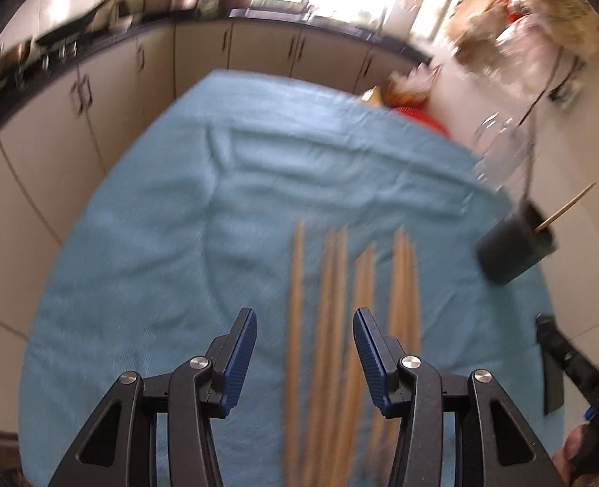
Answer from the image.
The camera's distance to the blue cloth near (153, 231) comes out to 194 mm.
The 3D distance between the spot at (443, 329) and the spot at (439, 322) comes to 9 mm.
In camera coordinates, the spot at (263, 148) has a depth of 285 mm.
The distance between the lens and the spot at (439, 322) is 205 mm.
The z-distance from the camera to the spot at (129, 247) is 179 mm.
